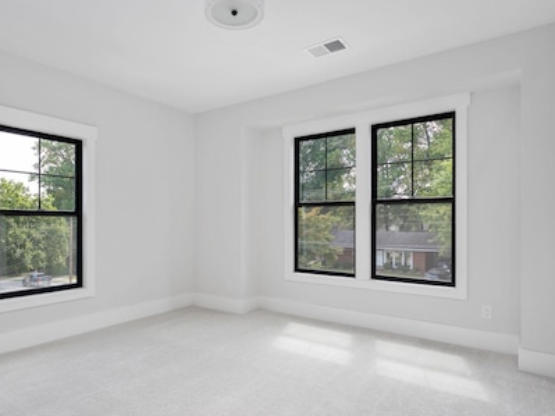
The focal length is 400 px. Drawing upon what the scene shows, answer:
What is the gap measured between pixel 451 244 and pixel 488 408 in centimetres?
178

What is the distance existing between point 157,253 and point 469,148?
3607 millimetres

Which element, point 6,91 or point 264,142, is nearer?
point 6,91

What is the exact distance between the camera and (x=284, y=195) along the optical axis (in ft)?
16.9

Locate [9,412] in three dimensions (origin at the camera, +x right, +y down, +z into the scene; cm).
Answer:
(-166, 127, 228)

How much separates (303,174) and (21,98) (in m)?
3.20

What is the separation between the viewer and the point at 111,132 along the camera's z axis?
4379 mm

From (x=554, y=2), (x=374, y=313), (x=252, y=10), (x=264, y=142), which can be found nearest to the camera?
(x=252, y=10)

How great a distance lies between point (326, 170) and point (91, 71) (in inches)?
111

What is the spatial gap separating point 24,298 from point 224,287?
7.82ft

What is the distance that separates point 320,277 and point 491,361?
1.89m

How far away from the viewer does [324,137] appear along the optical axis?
16.4ft

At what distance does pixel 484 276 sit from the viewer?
3.93m

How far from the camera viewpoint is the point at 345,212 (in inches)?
190

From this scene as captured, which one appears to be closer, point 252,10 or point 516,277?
point 252,10

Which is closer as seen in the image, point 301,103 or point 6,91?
point 6,91

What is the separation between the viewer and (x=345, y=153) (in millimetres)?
4868

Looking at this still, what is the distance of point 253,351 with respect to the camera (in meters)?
3.59

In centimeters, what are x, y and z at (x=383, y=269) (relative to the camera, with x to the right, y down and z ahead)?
(114, 68, 452)

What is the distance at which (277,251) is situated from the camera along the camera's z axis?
523cm

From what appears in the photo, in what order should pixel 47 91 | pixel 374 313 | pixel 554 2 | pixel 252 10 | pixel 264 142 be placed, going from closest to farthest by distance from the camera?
pixel 252 10 → pixel 554 2 → pixel 47 91 → pixel 374 313 → pixel 264 142

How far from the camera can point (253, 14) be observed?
2635 millimetres

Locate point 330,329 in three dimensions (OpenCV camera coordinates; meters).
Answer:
(0.55, 1.31, 4.37)
